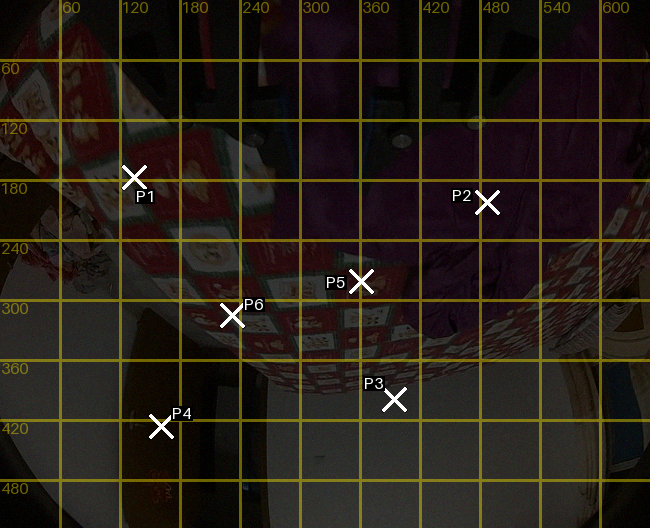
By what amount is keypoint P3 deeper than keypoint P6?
127.4 cm
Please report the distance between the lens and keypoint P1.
17.9 cm
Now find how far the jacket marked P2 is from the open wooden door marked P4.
237.9 cm
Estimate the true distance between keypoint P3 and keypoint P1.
204.1 cm
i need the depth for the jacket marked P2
20.6 cm
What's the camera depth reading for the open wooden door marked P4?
127.7 cm
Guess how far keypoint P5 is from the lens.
32.5 cm
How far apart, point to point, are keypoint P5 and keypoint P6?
22.2 cm
